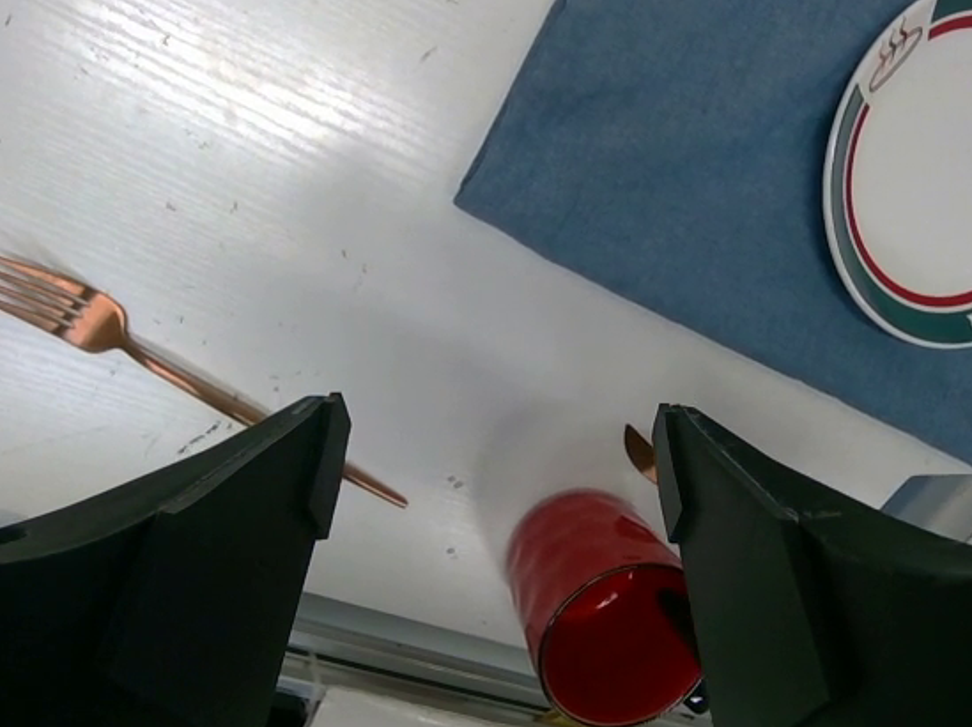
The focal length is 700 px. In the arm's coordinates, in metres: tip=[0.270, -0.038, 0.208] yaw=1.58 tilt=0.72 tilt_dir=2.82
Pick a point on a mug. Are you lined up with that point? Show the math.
Mug: at (604, 616)
Going straight down, the gripper lands at: (402, 291)
Gap right in the image ≈ 0.098 m
Gap up in the image ≈ -0.175 m
Image right, in the arm's axes = (cos(yaw), sin(yaw)) = (cos(1.58), sin(1.58)) = (-0.009, 1.000)
Image up, in the arm's axes = (-sin(yaw), cos(yaw)) = (-1.000, -0.009)
Move = gap right * image right + gap up * image up = 0.098 * (-0.009, 1.000) + (-0.175) * (-1.000, -0.009) = (0.174, 0.100) m
New position = tip + move = (0.270, -0.038) + (0.174, 0.100) = (0.444, 0.062) m
Length of the move = sqrt(0.174^2 + 0.100^2) = 0.201 m
Lined up (within 0.02 m)? 0.201 >= 0.02, so no
